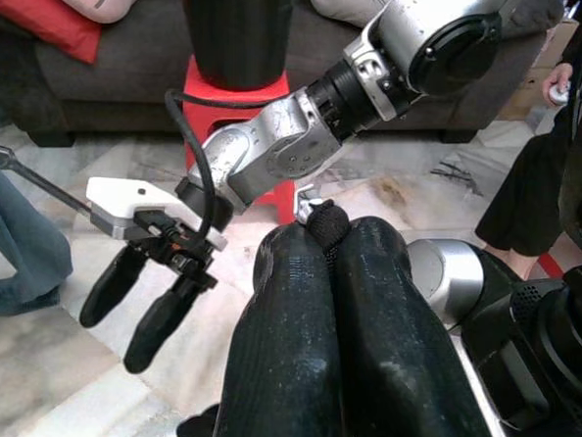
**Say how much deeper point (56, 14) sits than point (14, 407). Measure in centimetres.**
15.6 centimeters

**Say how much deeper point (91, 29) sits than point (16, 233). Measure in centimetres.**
34.0 centimeters

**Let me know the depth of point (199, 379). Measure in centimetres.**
93.0 centimeters

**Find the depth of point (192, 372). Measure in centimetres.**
93.9 centimeters

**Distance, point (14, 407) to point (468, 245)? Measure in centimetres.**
101.5 centimeters

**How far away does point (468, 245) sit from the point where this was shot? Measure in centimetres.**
35.3 centimeters

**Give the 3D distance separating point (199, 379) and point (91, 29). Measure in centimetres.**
98.2 centimeters

